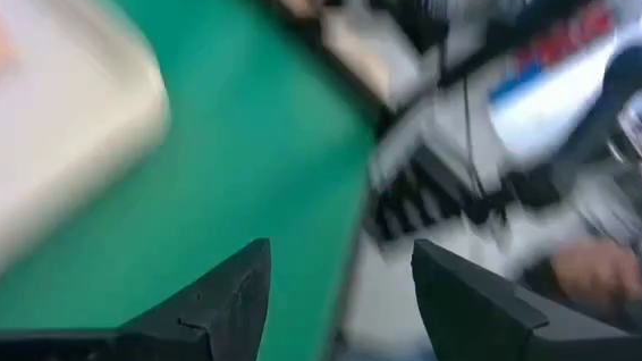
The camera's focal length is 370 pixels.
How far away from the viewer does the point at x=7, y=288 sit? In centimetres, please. Around 20.5 centimetres
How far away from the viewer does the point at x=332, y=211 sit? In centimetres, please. Around 43.0 centimetres
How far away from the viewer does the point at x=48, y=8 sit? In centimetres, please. Around 30.9 centimetres
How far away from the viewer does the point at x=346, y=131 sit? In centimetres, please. Around 53.8 centimetres
